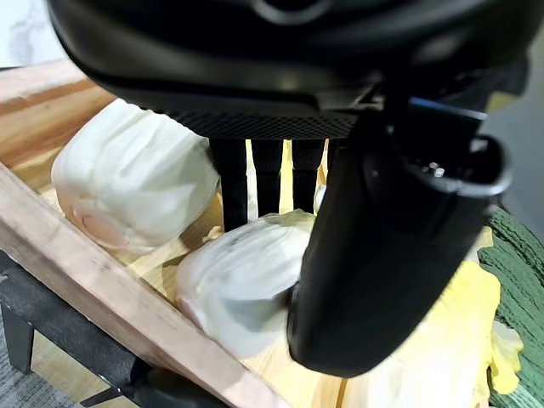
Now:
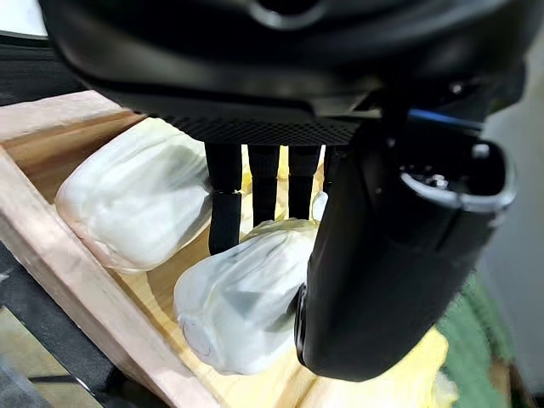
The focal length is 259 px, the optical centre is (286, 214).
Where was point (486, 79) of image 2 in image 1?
on the gripper
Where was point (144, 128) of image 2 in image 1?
hidden
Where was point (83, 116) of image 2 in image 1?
[44, 87]
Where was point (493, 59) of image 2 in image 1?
on the gripper
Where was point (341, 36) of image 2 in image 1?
on the gripper
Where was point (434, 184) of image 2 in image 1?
on the gripper
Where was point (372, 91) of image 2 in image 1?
on the gripper
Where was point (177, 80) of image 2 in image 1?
on the gripper
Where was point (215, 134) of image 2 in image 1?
on the gripper
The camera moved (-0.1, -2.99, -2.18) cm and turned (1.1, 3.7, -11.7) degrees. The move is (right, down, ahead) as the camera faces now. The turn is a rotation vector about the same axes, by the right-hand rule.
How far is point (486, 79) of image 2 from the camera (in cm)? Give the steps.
Same point in image 1: it moves with the camera, so can't triangulate
Estimated depth ≈ 4.4 cm
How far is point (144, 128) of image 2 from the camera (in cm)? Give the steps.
Same point in image 1: hidden, so can't triangulate
Estimated depth ≈ 13.7 cm
